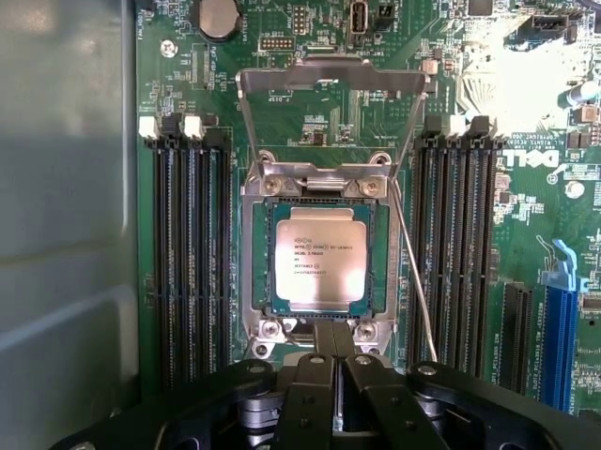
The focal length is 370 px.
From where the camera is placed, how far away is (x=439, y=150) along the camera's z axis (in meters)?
0.168

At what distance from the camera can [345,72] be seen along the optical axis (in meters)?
0.111

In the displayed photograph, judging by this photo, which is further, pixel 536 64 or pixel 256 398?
pixel 536 64

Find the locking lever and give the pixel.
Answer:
[415, 272]

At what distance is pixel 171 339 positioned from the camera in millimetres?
185

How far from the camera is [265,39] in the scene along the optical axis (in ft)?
0.568

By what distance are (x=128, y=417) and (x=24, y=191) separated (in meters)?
0.079

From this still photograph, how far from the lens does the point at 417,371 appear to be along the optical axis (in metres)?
0.103

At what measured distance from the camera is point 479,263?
0.573 ft

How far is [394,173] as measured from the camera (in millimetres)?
173

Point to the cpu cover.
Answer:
(333,80)

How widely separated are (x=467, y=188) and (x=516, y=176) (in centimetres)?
2.6

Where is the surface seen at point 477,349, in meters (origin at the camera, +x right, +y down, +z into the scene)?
(0.087, 0.059, 0.179)

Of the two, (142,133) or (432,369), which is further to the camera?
(142,133)

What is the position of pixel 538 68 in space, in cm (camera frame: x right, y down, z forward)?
(11.1, -7.5, 17.0)

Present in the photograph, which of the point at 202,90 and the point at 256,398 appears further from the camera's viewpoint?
the point at 202,90

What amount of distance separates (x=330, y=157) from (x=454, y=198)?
0.202 feet

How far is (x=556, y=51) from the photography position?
6.65 inches

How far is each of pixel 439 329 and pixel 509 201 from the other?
0.230 ft
